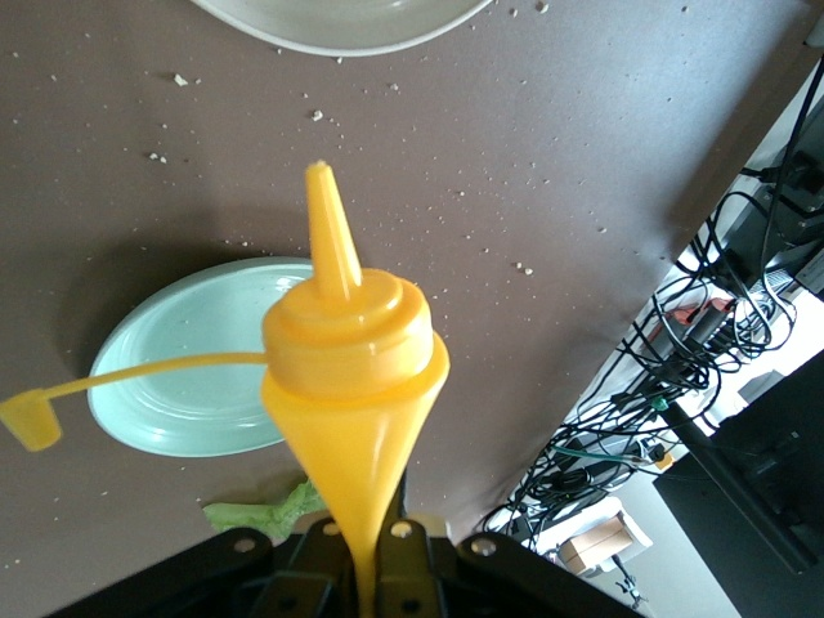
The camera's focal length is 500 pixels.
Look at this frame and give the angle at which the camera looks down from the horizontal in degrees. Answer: 35 degrees
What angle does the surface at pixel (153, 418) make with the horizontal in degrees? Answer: 34 degrees
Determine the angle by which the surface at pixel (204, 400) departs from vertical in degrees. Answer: 85 degrees
